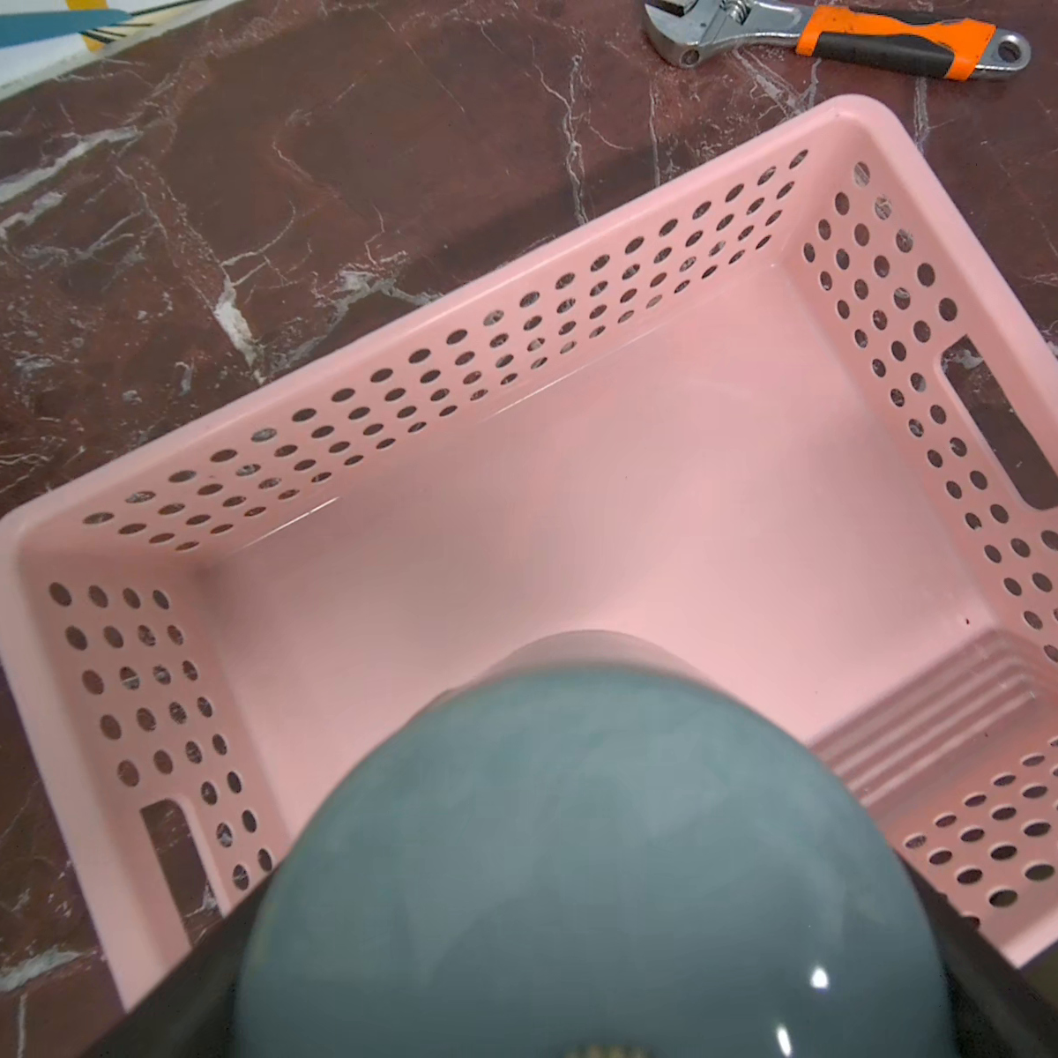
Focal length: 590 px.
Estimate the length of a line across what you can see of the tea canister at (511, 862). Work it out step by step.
Physical span ≈ 7.0 cm
Endpoints: (285, 862), (898, 862)
Span in the image = 898 - 285 = 613 px
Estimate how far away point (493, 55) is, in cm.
31.3
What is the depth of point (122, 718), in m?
0.193
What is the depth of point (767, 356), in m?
0.286
